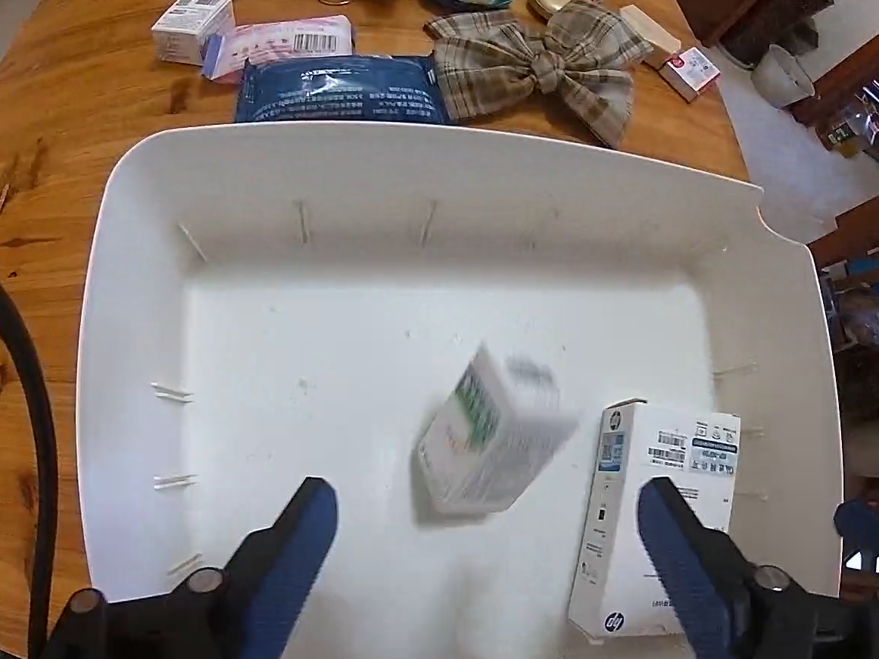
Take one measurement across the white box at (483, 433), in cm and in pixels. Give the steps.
True span ≈ 4.6 cm
Edge pixels: (441, 406), (540, 470)
Span in the image = sqrt((540 - 441)^2 + (470 - 406)^2) = 118 px
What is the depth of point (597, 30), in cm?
23.4
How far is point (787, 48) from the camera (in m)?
1.25
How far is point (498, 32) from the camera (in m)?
0.23
